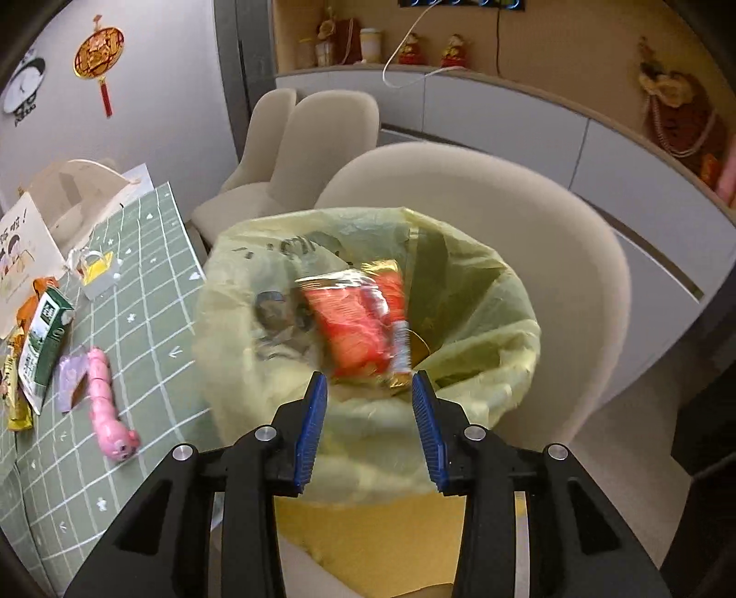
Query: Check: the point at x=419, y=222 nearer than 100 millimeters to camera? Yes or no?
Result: no
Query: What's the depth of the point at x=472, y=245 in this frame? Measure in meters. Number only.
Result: 0.242
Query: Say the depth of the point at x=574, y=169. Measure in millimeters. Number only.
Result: 424
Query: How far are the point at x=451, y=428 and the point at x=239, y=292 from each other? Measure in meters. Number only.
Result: 0.138
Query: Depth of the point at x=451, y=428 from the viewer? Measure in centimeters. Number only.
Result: 8.0
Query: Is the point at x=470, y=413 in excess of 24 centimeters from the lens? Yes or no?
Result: no
